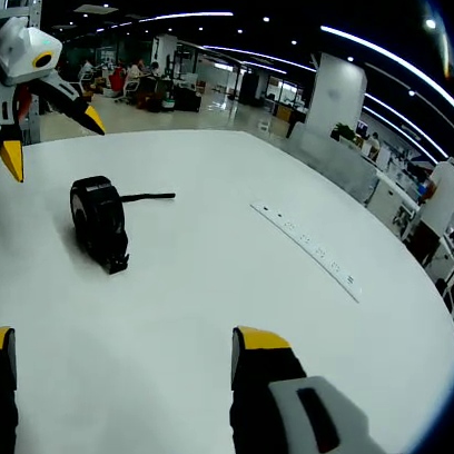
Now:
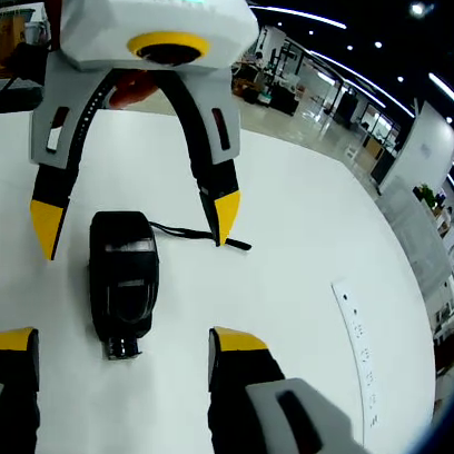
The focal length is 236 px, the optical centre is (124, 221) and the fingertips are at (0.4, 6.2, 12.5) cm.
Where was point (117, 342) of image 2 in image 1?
[111, 259]
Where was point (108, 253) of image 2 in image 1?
[89, 191]
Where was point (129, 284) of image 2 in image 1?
[107, 202]
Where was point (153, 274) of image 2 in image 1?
[118, 201]
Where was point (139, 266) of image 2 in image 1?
[110, 192]
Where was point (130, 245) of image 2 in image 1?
[101, 185]
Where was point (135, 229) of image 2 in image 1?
[100, 179]
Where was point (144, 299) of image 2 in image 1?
[117, 217]
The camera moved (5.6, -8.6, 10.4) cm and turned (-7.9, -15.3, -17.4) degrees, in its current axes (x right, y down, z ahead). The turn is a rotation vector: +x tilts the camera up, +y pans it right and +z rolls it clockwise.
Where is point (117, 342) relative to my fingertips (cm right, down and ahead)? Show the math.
In image 1: (111, 259)
Lens distortion: too large to triangulate
Estimated depth ≈ 16.2 cm
Right of the camera ≈ -0.5 cm
Down from the camera ≈ 9.1 cm
Offset = (right, down, depth) − fingertips = (-0.5, 9.1, 16.2) − (0.4, 6.2, 12.5) = (-0.9, 2.9, 3.7) cm
Between the fingers? no
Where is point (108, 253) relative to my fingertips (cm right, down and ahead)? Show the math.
In image 1: (89, 191)
Lens distortion: small
Corrected for the turn = (89, 191) rotated by (7.9, 15.3, 17.4) degrees = (167, 158)
Shift in y = 158 − 253 = -95 px
Pixels from centre = 158 − 221 = -63 px
Depth = (focal length × move down − pixels from centre × move ahead) / shift = (236 × (-8.6) − (-63) × 10.4) / (-95) = (-2029.6 − (-655.2)) / (-95) = -1374.4 / (-95) = 14.5 cm
Right of the camera = (x − centre x) × depth / focal length = (108 − 124) × 14.5 / 236 = -1.0 cm
Down from the camera = (y − centre y) × depth / focal length = (253 − 221) × 14.5 / 236 = 2.0 cm
Offset = (right, down, depth) − fingertips = (-1.0, 2.0, 14.5) − (0.4, 6.2, 12.5) = (-1.4, -4.2, 2.0) cm
Between the fingers? no
